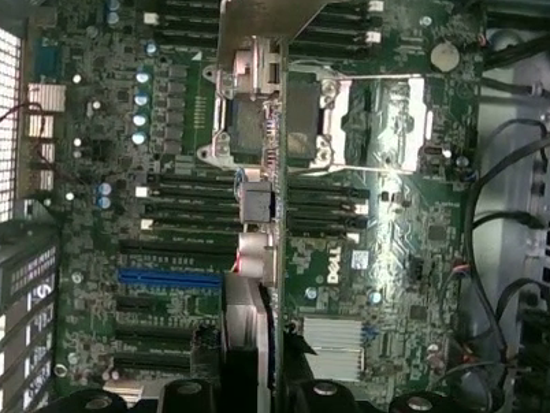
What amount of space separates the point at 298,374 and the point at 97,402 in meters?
0.047

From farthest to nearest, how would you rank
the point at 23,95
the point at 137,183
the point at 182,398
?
the point at 137,183, the point at 23,95, the point at 182,398

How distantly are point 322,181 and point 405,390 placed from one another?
6.48 inches

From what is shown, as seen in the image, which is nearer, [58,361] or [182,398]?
[182,398]

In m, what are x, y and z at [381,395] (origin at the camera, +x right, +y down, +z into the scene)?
(0.076, 0.137, 0.403)

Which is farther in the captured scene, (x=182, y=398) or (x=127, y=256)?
(x=127, y=256)

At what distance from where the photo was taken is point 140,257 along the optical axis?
0.371 meters

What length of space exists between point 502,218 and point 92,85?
30.7 cm

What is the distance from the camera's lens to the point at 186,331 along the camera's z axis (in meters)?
0.379

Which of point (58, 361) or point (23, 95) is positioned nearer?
point (23, 95)

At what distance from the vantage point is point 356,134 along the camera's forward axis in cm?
37.5

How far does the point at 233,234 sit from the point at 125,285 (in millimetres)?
84

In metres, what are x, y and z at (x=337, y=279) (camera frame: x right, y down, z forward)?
(0.043, 0.051, 0.389)

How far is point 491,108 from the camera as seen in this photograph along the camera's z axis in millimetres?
397

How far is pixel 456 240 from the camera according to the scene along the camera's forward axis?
0.397 metres

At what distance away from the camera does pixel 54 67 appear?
34.3 centimetres

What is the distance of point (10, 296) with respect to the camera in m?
0.271

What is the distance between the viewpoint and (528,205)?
41.4cm

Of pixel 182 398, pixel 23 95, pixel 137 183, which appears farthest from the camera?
pixel 137 183

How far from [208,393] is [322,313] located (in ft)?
0.956

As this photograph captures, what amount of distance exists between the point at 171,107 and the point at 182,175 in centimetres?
4.7

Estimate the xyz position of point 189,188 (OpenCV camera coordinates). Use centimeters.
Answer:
(-5.9, -1.3, 36.9)

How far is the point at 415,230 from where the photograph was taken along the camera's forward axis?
39.2 cm
